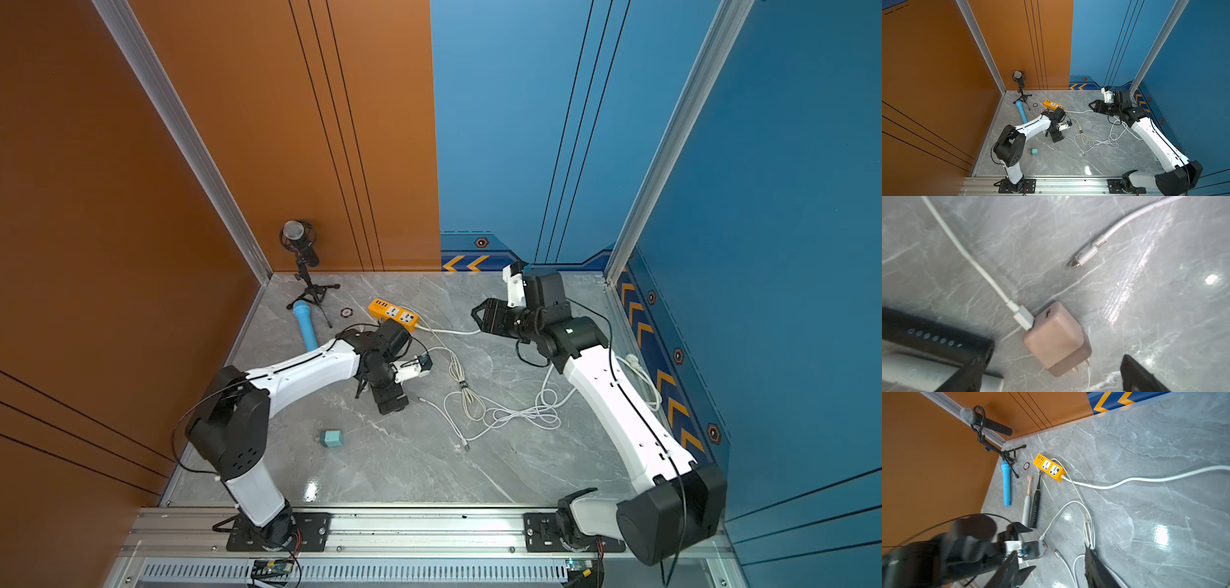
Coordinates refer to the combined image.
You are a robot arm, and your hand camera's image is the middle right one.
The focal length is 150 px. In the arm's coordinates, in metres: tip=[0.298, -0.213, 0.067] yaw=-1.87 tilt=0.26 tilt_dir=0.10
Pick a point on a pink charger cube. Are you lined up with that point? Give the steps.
Pink charger cube: pixel (1056, 340)
Going straight down, the gripper lands at: (1055, 343)
Offset right in the image ≈ 0.001 m
Offset up in the image ≈ 0.003 m
Image right, in the arm's axes = (cos(yaw), sin(yaw)) = (cos(-1.87), sin(-1.87)) = (-0.295, -0.956)
Image up, in the arm's axes = (-sin(yaw), cos(yaw)) = (0.956, -0.295)
Move = offset right × image right + offset up × image up = 0.001 × (-0.295, -0.956) + 0.003 × (0.956, -0.295) = (0.003, -0.002) m
New position = tip + move = (0.298, -0.213) + (0.003, -0.002) = (0.301, -0.215) m
Length of the move = √(0.003² + (-0.002)²) = 0.004 m
Lined up (within 0.02 m)? 0.004 < 0.02, so yes
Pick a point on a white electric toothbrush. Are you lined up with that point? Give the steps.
White electric toothbrush: pixel (928, 375)
Going straight down, the gripper lands at: (1055, 343)
Offset right in the image ≈ -0.130 m
Offset up in the image ≈ -0.048 m
Image right, in the arm's axes = (cos(yaw), sin(yaw)) = (cos(-1.87), sin(-1.87)) = (-0.295, -0.956)
Image up, in the arm's axes = (-sin(yaw), cos(yaw)) = (0.956, -0.295)
Move = offset right × image right + offset up × image up = -0.130 × (-0.295, -0.956) + (-0.048) × (0.956, -0.295) = (-0.008, 0.138) m
New position = tip + move = (0.298, -0.213) + (-0.008, 0.138) = (0.290, -0.075) m
Length of the move = √((-0.008)² + 0.138²) = 0.138 m
Lined up (within 0.02 m)? 0.138 ≥ 0.02, so no
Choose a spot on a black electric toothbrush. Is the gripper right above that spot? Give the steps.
Black electric toothbrush: pixel (923, 333)
Going straight down, the gripper lands at: (1055, 343)
Offset right in the image ≈ -0.125 m
Offset up in the image ≈ -0.004 m
Image right, in the arm's axes = (cos(yaw), sin(yaw)) = (cos(-1.87), sin(-1.87)) = (-0.295, -0.956)
Image up, in the arm's axes = (-sin(yaw), cos(yaw)) = (0.956, -0.295)
Move = offset right × image right + offset up × image up = -0.125 × (-0.295, -0.956) + (-0.004) × (0.956, -0.295) = (0.033, 0.121) m
New position = tip + move = (0.298, -0.213) + (0.033, 0.121) = (0.331, -0.092) m
Length of the move = √(0.033² + 0.121²) = 0.125 m
Lined up (within 0.02 m)? 0.125 ≥ 0.02, so no
